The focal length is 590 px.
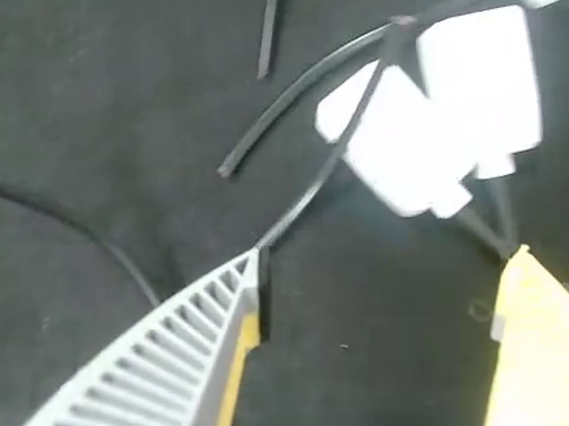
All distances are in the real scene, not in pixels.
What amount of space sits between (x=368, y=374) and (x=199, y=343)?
4.76 inches

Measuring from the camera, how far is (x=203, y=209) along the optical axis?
212mm

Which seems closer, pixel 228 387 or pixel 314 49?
pixel 228 387

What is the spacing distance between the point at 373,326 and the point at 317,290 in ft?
0.08

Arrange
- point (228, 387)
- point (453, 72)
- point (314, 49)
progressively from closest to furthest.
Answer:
point (228, 387), point (453, 72), point (314, 49)

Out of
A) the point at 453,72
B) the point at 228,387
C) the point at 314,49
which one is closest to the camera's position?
the point at 228,387

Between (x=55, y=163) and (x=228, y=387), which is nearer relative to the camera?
(x=228, y=387)

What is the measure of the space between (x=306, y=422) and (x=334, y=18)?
0.15m

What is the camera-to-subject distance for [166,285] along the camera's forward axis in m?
0.21

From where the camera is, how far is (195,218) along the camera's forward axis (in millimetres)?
212

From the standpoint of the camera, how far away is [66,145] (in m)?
0.21

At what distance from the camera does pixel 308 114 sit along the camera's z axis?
219 mm

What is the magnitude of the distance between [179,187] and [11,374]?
0.08 meters

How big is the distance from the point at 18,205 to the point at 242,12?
106 millimetres

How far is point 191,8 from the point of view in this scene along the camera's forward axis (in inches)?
8.70

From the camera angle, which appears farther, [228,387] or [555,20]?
[555,20]

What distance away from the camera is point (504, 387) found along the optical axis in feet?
0.29

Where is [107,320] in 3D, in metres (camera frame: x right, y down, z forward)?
(-0.060, 0.036, 0.205)

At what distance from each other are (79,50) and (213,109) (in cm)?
5.3

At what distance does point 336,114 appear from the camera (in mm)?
200

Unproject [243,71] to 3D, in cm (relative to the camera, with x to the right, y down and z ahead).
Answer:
(-1.5, -5.3, 21.9)

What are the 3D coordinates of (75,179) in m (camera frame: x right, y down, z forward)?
(-0.073, -0.012, 0.210)

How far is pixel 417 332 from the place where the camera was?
212mm
